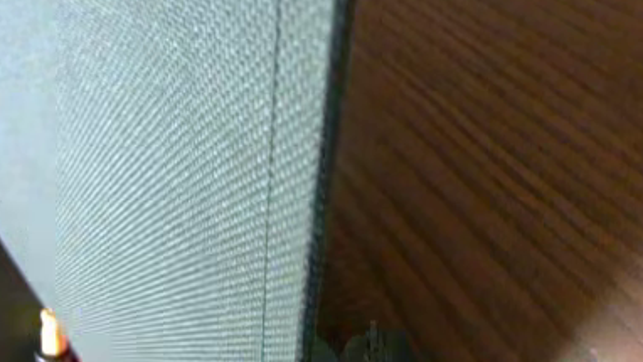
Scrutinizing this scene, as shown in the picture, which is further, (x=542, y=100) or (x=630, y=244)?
(x=542, y=100)

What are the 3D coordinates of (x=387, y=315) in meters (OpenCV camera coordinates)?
(0.028, 0.056, 0.227)

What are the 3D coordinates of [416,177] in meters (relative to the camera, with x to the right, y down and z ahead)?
(0.040, -0.001, 0.223)

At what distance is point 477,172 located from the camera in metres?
0.21

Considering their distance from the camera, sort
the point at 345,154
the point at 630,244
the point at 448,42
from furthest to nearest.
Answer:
the point at 345,154
the point at 448,42
the point at 630,244

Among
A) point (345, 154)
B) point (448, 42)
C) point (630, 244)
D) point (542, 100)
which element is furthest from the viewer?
point (345, 154)

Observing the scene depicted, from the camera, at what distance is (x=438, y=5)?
0.22 metres

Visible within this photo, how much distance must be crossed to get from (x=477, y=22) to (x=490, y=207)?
7.3 cm

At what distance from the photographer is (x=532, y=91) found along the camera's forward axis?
0.19 meters

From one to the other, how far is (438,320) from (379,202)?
55 mm

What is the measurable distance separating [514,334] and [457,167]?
0.07 m

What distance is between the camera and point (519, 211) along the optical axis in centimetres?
19.4

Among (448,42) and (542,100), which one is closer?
(542,100)

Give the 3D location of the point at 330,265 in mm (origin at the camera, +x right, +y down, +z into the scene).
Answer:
(5, 38, 249)

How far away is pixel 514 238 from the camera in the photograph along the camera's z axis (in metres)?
0.20

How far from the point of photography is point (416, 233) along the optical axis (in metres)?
0.22

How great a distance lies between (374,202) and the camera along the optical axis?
0.770 feet

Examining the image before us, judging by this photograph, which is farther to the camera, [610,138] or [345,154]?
[345,154]

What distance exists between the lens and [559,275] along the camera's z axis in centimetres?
18.3

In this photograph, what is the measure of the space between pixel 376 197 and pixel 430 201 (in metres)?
0.03

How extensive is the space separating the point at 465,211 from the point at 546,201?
3.2 cm

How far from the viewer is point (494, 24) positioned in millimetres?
204

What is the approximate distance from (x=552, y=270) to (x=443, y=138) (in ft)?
0.21
